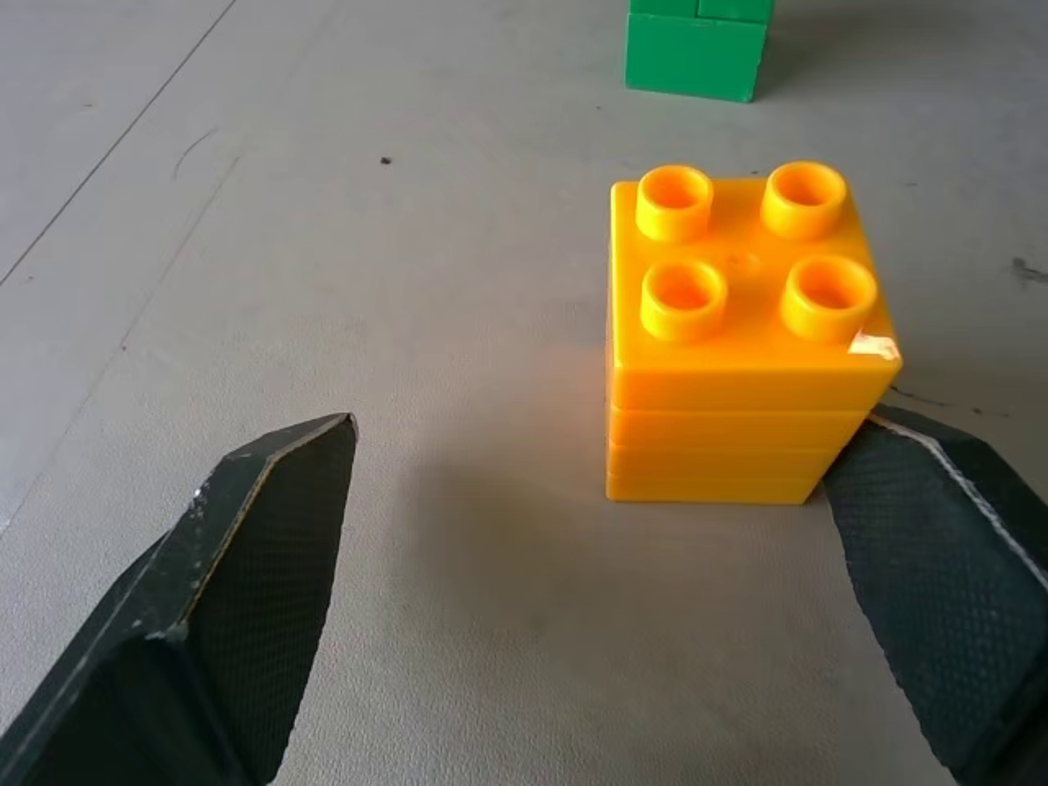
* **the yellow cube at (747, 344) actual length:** 5 centimetres
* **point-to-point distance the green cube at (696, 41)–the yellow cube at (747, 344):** 10 centimetres
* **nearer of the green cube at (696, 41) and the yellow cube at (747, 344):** the yellow cube
